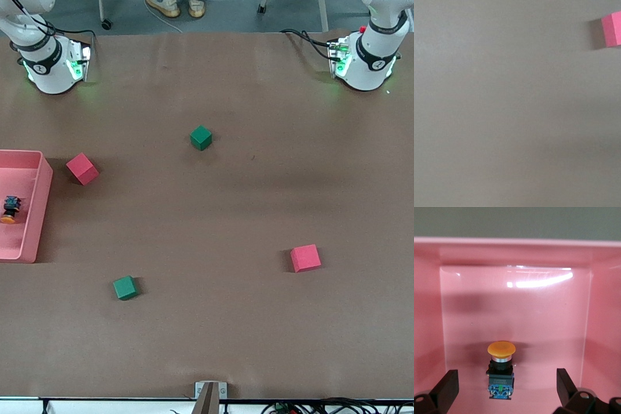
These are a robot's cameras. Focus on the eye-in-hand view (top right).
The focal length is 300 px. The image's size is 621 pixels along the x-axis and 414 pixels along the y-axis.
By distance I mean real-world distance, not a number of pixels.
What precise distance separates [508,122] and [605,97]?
209mm

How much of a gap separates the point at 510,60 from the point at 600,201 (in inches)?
14.52

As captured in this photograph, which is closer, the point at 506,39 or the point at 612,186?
the point at 506,39

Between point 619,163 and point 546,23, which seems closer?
point 546,23

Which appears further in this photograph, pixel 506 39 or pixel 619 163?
pixel 619 163

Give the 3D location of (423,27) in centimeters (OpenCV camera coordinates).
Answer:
(-19.2, -15.5, 61.8)

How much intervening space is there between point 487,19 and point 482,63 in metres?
0.089

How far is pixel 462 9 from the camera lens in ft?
2.022

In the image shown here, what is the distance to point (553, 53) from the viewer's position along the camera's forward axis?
24.96 inches

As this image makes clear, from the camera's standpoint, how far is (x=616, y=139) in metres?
0.662

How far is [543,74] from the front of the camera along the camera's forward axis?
0.639m

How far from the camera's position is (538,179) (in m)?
0.667

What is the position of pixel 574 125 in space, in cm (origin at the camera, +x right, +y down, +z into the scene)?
(12.0, 4.8, 65.5)

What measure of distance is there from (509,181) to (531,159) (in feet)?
0.228

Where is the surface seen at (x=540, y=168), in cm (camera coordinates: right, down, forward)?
(5.0, 14.4, 66.4)

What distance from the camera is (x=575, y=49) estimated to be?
634mm

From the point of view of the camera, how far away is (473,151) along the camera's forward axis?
654 millimetres

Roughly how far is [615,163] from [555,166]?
130 millimetres

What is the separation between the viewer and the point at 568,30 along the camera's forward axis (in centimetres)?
62.9

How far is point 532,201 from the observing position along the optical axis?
2.209 ft

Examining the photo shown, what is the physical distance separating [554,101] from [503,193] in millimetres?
232
